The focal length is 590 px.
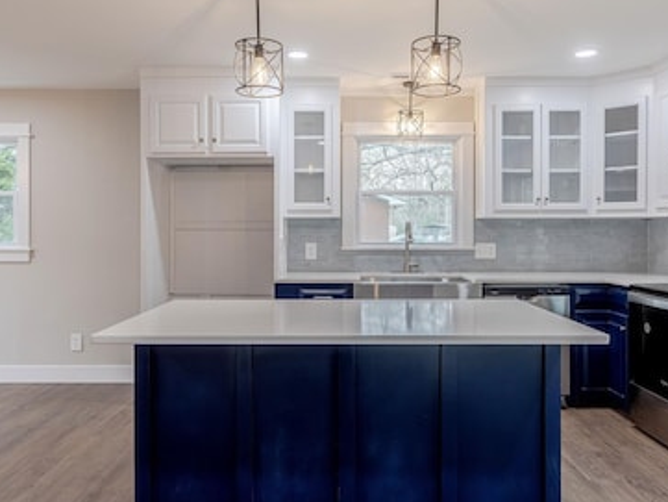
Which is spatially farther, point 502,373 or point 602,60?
point 602,60

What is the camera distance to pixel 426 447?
7.69ft

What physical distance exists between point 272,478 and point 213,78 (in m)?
2.89

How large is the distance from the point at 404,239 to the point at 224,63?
1.94 metres

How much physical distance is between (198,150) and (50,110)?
60.9 inches

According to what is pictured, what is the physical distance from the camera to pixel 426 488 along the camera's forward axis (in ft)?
7.70

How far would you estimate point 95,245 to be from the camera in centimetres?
489

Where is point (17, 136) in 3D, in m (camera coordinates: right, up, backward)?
(-2.60, 0.95, -4.83)

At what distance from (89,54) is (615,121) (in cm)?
377

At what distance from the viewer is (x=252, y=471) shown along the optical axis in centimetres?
235

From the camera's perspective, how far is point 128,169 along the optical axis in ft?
15.9

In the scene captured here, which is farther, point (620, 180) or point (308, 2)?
point (620, 180)

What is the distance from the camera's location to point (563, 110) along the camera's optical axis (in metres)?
4.47

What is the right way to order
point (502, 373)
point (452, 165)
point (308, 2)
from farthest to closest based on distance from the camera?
1. point (452, 165)
2. point (308, 2)
3. point (502, 373)

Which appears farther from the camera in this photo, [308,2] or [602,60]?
[602,60]

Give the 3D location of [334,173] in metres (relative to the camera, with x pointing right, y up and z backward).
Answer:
(0.00, 0.60, -4.49)

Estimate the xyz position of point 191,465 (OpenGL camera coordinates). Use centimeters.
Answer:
(-56, -84, -235)

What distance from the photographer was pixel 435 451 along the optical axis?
2.34 m

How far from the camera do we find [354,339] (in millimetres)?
2055

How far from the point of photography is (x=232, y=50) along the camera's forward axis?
377 centimetres

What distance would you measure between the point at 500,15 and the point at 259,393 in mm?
2334

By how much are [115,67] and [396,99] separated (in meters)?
2.18

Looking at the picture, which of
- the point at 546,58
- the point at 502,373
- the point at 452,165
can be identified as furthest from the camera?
the point at 452,165
